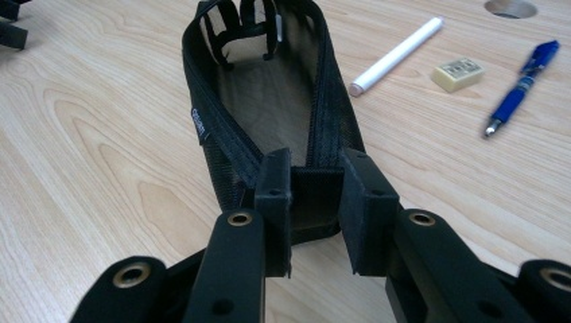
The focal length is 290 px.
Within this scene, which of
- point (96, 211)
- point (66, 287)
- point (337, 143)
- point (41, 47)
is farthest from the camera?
point (41, 47)

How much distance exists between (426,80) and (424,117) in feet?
0.16

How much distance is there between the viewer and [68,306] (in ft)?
0.51

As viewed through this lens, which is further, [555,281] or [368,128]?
[368,128]

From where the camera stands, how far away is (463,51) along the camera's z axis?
0.893ft

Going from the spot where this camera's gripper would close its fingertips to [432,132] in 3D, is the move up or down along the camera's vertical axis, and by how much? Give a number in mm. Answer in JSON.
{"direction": "up", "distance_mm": 27}

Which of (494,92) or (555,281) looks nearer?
(555,281)

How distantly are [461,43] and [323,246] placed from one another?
0.811ft

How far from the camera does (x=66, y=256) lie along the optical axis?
0.17m

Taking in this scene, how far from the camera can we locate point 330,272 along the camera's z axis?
0.521 feet

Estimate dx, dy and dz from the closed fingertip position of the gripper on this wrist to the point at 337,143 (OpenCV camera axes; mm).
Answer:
(13, -14, 9)

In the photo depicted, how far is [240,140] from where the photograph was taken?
123 mm

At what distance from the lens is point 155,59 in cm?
30.3

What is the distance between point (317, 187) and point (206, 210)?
0.11 metres

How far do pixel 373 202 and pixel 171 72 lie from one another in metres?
0.27

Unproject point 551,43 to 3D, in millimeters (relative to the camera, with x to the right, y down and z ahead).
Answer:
(232, -102, 254)

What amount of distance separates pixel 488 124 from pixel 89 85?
1.147 feet

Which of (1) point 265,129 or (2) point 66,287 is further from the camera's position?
(1) point 265,129

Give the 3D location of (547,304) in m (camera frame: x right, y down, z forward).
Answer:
(0.047, 0.026, 0.053)

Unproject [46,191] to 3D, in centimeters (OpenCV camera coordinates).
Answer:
(-16.9, 2.2, 20.5)

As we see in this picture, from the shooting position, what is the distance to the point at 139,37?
33.7cm

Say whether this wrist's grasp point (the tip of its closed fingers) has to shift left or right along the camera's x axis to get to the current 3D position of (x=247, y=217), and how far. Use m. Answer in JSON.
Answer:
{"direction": "left", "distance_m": 0.018}

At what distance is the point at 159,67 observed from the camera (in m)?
0.29

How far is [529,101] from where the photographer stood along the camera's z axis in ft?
0.74

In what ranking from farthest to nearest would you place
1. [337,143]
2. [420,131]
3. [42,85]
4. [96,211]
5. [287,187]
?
[42,85]
[420,131]
[96,211]
[337,143]
[287,187]

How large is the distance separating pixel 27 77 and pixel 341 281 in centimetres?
36.3

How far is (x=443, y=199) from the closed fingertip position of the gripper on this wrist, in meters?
0.11
